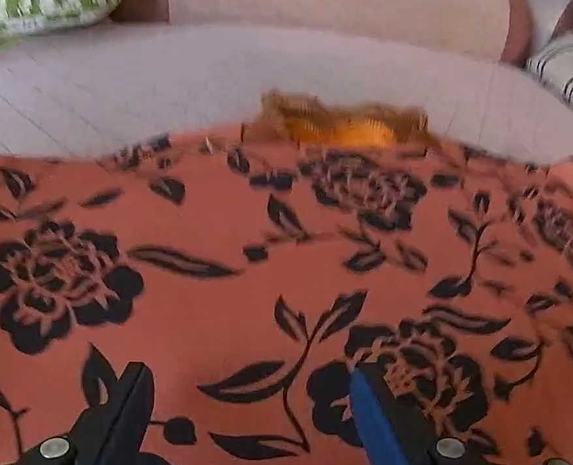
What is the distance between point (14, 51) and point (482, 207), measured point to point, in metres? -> Around 0.522m.
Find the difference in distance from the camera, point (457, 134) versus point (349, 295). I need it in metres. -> It's 0.197m farther away.
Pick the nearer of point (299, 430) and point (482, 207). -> I'd say point (299, 430).
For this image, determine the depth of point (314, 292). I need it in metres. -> Depth: 0.172m.
